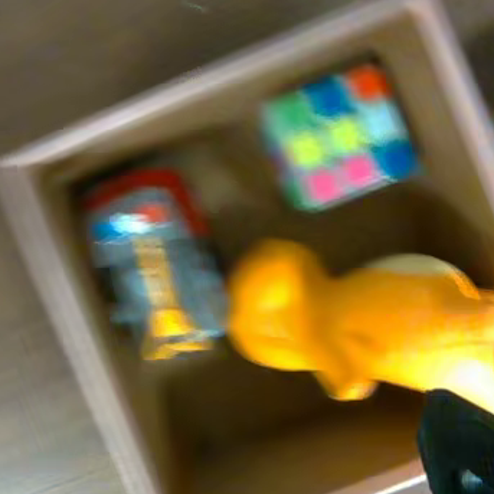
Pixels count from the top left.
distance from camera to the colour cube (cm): 23
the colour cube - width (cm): 6
